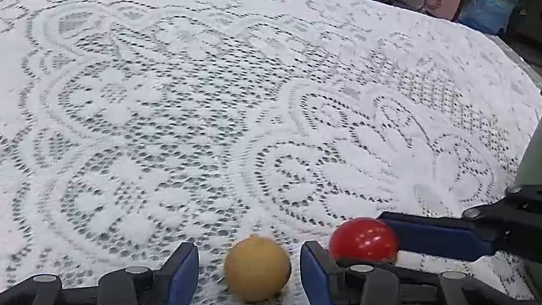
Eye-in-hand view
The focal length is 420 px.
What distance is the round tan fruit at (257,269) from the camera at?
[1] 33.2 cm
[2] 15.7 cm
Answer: [2]
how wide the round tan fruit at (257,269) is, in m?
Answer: 0.026 m.
